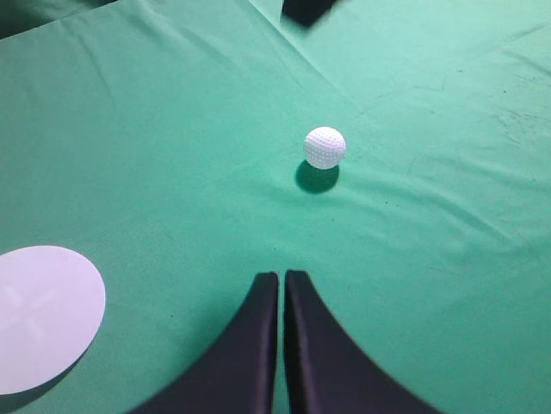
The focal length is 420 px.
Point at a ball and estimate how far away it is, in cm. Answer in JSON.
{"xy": [324, 142], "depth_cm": 38.9}
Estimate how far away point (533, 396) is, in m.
0.295
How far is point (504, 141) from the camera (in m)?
0.431
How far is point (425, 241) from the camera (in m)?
0.368
